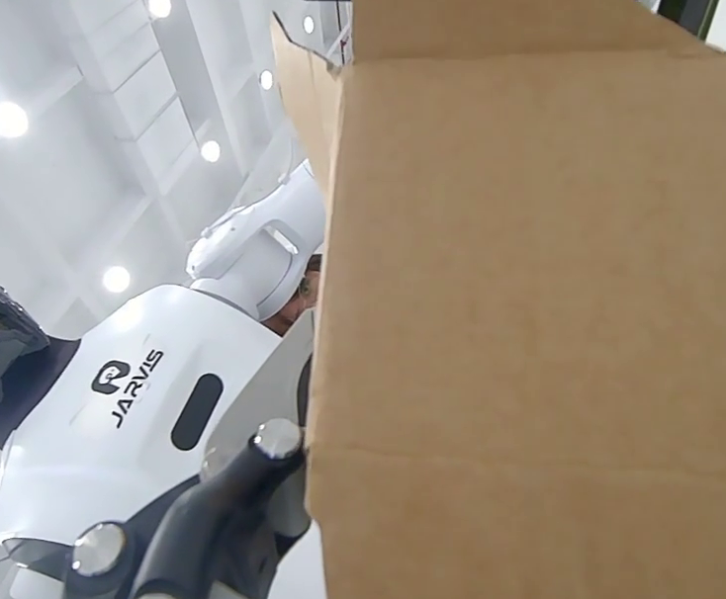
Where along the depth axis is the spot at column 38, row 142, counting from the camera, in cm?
398.5 cm
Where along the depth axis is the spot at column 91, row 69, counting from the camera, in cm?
424.5 cm
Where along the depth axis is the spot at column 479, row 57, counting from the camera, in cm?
9.2 cm
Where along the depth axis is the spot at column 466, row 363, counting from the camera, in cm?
6.6 cm
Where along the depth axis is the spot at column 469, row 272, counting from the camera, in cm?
7.3 cm
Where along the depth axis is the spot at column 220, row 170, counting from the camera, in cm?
567.9 cm
